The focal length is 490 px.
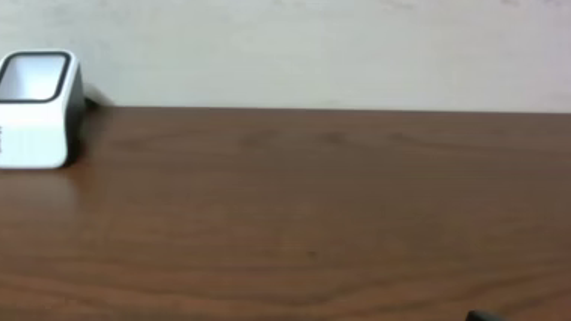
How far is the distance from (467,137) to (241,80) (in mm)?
258

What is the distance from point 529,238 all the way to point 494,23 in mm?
271

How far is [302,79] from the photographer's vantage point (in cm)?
59.3

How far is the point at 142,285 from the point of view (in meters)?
0.330

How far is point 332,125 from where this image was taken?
22.65 inches

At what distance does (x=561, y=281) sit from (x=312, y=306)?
179 millimetres

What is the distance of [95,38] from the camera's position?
1.801ft

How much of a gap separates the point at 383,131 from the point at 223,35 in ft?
0.687

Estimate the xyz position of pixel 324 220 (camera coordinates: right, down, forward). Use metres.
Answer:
(0.031, 0.050, 0.414)

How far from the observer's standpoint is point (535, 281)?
370mm

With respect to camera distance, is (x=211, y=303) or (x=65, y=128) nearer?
(x=211, y=303)

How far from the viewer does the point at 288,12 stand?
1.819 ft

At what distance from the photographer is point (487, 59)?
0.600m

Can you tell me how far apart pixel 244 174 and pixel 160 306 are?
18.4 cm

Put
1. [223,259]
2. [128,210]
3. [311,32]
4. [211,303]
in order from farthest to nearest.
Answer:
1. [311,32]
2. [128,210]
3. [223,259]
4. [211,303]

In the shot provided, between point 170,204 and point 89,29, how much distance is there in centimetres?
25.9

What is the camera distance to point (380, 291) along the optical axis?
34.6 centimetres

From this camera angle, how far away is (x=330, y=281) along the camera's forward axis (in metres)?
0.352

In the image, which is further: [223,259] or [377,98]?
[377,98]

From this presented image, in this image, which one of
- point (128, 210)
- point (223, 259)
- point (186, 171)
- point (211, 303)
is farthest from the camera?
point (186, 171)

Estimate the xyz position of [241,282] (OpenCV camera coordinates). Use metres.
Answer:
(-0.031, 0.086, 0.342)

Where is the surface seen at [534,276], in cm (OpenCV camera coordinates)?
(17.4, 8.3, 37.4)

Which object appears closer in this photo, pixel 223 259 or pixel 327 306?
pixel 327 306
